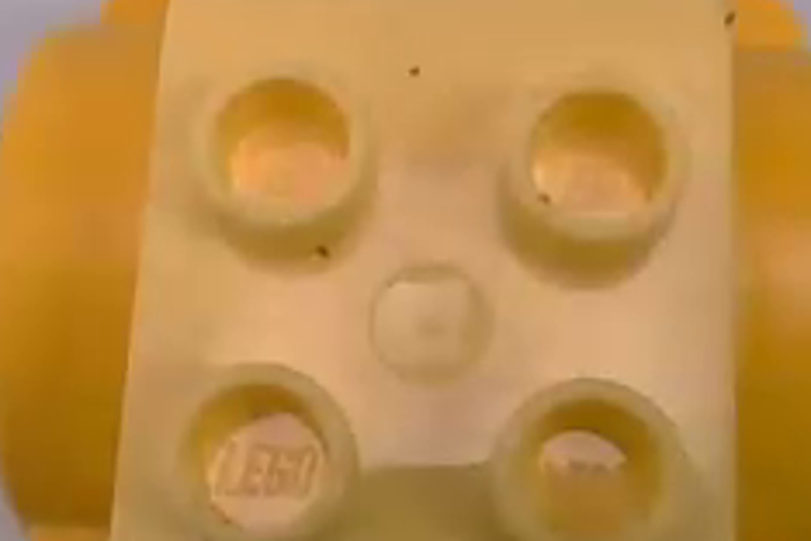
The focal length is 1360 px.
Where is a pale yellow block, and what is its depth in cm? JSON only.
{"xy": [428, 327], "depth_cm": 7.0}
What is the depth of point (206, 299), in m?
0.071
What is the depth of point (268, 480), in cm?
7.0
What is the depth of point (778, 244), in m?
0.077
